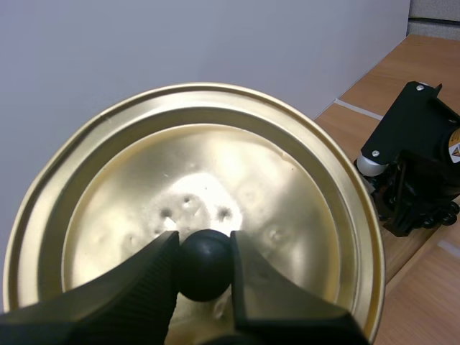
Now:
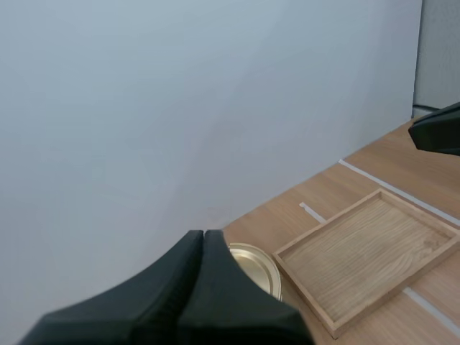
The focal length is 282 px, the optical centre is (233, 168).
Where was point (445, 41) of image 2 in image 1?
out of view
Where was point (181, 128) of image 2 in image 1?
hidden
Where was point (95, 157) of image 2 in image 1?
hidden
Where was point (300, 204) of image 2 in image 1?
hidden
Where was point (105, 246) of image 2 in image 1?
hidden
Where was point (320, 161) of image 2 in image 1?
[315, 105]
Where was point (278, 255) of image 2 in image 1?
hidden
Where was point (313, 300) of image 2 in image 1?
hidden
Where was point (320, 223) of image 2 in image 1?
hidden
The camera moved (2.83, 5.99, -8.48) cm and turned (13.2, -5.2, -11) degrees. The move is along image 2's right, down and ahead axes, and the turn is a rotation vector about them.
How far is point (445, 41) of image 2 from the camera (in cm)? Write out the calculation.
Match in image 1: out of view, so can't triangulate
Depth ≈ 61.4 cm
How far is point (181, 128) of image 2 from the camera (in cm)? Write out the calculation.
Match in image 1: hidden, so can't triangulate
Depth ≈ 48.5 cm
